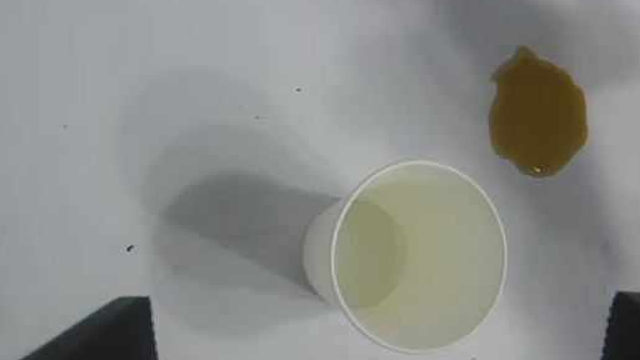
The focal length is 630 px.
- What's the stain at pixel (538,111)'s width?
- 6.6 cm
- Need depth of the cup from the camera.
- 31.1 cm
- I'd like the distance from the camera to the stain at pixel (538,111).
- 34.6 cm
